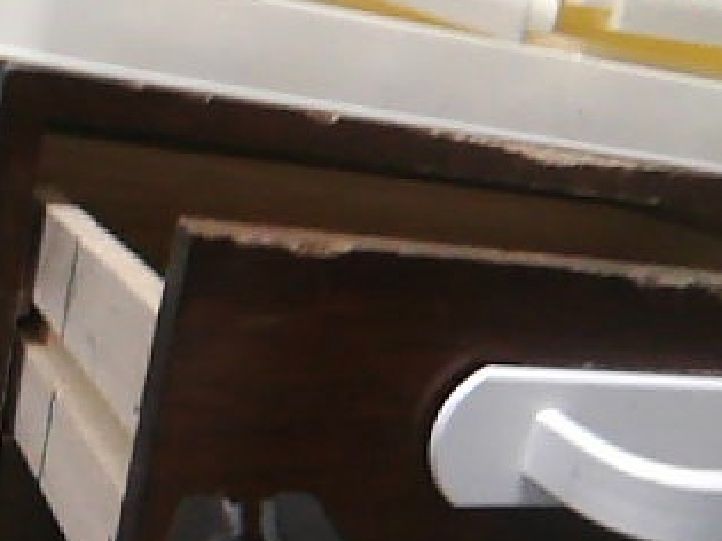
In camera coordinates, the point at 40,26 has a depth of 0.266 meters.
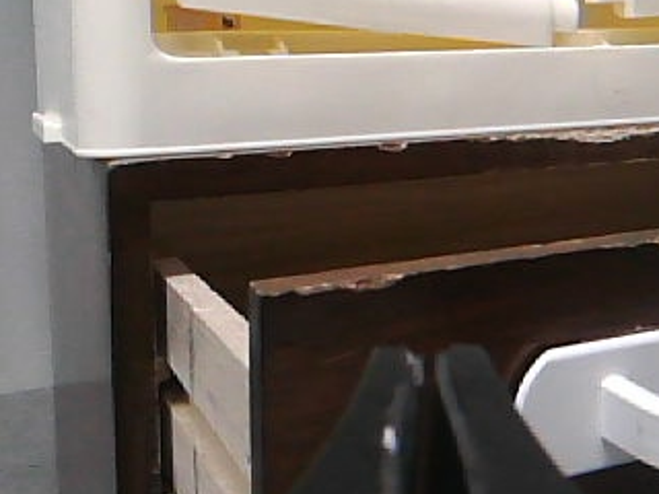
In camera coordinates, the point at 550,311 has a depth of 0.226 meters.
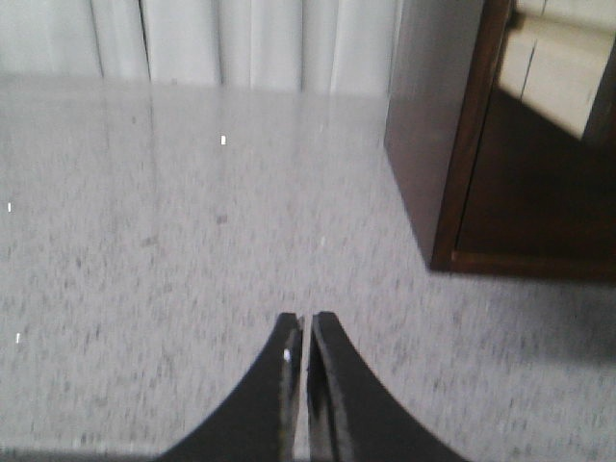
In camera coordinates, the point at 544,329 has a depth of 0.242 meters.
